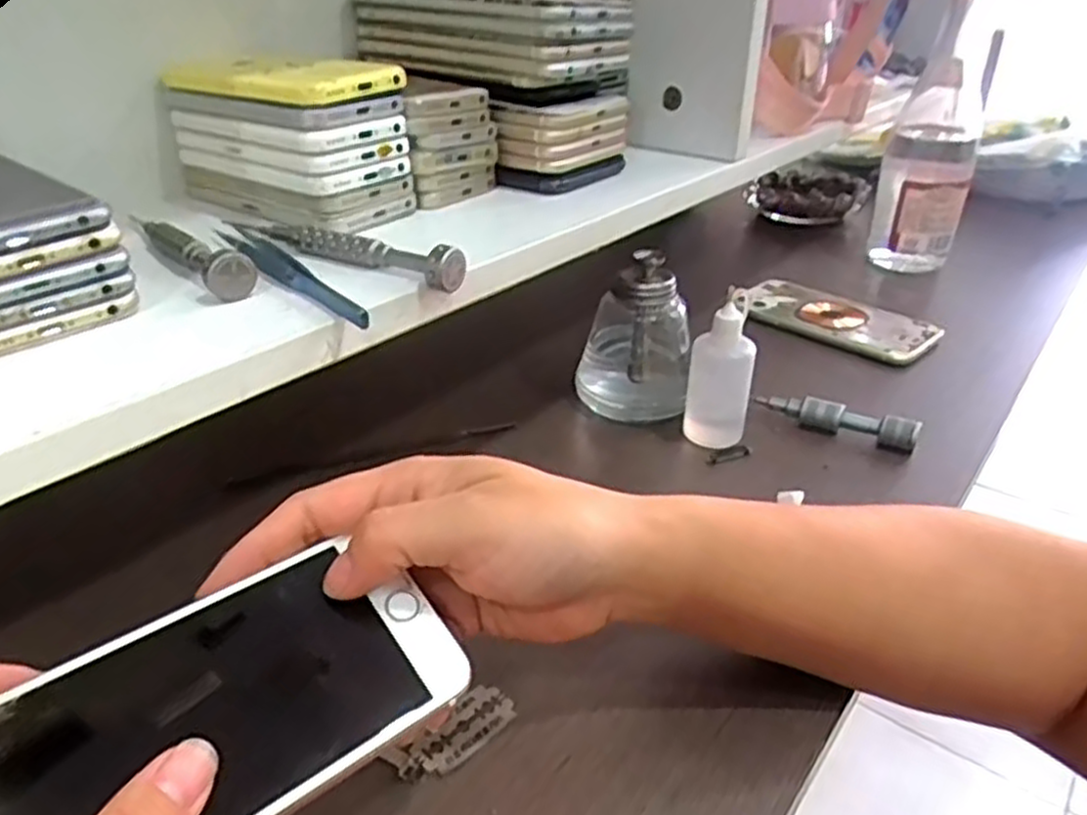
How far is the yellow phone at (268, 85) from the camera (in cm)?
37.2
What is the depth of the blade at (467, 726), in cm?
29.2
